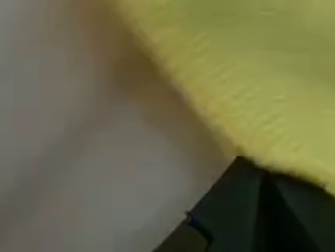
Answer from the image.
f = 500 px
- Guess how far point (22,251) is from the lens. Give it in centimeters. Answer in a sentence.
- The depth of point (22,251) is 8.3 cm.
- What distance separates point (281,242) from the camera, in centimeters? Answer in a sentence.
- The depth at point (281,242) is 8.5 cm.
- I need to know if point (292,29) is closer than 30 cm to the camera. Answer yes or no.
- Yes.
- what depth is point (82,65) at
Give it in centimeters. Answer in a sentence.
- Point (82,65) appears at a camera distance of 9.8 cm.
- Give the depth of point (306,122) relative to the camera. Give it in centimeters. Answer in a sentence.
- From the viewpoint of this photo, point (306,122) is 10.1 cm away.
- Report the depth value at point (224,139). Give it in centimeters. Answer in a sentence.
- The distance from the camera to point (224,139) is 9.8 cm.
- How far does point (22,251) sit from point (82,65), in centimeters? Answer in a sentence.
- From point (82,65) to point (22,251) it is 3.5 cm.
